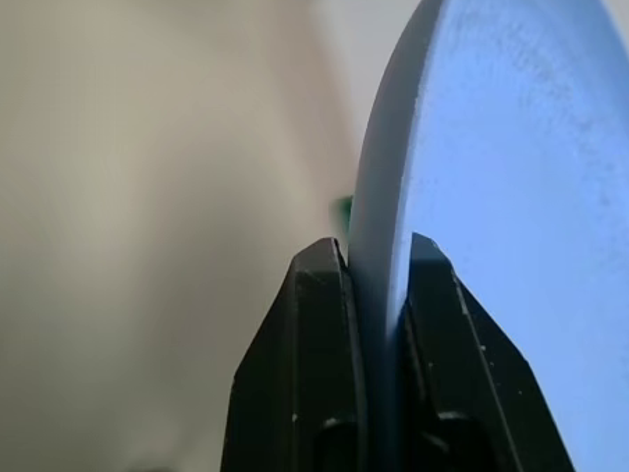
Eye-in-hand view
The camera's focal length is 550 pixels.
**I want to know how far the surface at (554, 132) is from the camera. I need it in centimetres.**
About 17.7 cm.

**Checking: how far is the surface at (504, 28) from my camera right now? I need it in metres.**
About 0.147 m.

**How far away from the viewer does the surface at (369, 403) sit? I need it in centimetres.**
About 7.0 cm.

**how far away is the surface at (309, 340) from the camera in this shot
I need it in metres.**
About 0.066 m.

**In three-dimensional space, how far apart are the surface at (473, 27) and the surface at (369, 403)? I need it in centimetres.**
About 10.4 cm.

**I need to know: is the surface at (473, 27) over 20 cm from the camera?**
No.

